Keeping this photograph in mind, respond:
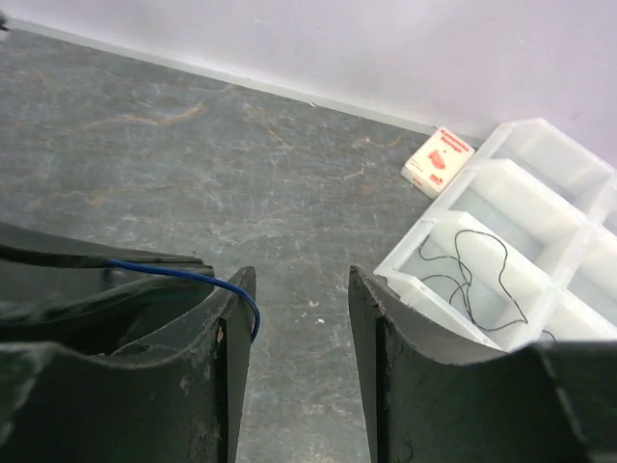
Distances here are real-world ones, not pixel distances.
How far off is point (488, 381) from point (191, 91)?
2.156 feet

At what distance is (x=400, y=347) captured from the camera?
0.254 feet

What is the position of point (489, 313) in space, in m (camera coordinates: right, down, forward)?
(0.251, 0.112, 0.515)

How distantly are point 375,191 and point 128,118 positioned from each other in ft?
1.305

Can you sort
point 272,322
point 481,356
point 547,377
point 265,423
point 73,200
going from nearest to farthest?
point 547,377, point 481,356, point 265,423, point 272,322, point 73,200

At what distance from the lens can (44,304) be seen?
0.069 m

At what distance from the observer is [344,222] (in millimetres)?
551

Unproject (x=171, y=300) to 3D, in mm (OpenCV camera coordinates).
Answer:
(-45, 23, 125)

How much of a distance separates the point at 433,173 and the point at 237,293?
0.514m

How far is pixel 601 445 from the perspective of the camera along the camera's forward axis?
0.029 m

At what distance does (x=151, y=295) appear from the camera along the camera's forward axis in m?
0.113

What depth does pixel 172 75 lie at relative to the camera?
62.3 centimetres

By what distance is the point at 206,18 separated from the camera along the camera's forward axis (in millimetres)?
568

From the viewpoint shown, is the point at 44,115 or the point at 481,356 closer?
the point at 481,356

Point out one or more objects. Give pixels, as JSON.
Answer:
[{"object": "dark blue cable", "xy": [198, 277]}, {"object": "thin black cable", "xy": [480, 270]}]

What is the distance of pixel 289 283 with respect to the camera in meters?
0.505

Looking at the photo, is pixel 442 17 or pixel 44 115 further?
pixel 44 115

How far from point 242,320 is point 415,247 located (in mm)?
419
